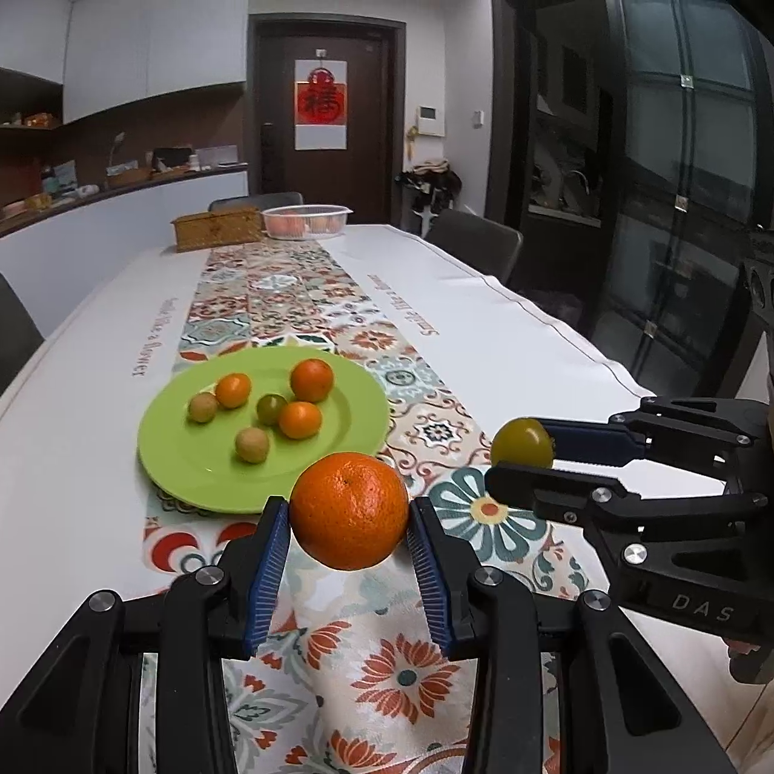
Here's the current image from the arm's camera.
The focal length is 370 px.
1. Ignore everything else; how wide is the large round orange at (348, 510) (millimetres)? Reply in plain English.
The large round orange at (348, 510) has a width of 38 millimetres.
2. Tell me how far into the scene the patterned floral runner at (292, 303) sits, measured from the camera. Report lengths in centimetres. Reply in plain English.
From where the picture was taken, the patterned floral runner at (292, 303) is about 56.0 centimetres away.
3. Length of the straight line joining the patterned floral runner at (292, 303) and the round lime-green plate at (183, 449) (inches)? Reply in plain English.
In the real scene, the patterned floral runner at (292, 303) and the round lime-green plate at (183, 449) are separated by 13.4 inches, point to point.
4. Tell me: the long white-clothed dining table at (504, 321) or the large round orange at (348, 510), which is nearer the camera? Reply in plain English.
The long white-clothed dining table at (504, 321) and the large round orange at (348, 510) differ in depth, and the closer of them is the large round orange.
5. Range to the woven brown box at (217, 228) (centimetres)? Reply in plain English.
The depth of the woven brown box at (217, 228) is 91.4 centimetres.
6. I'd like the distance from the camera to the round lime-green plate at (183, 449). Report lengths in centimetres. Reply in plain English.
The round lime-green plate at (183, 449) has a depth from the camera of 28.8 centimetres.
